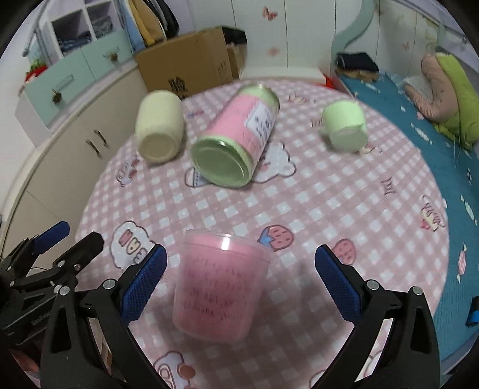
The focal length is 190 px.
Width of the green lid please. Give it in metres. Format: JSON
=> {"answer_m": 0.066}
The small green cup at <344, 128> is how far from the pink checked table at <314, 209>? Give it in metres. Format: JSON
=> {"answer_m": 0.101}
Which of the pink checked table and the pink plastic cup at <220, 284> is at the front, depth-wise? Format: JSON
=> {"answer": "pink plastic cup"}
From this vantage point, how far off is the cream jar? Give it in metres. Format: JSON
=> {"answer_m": 0.206}
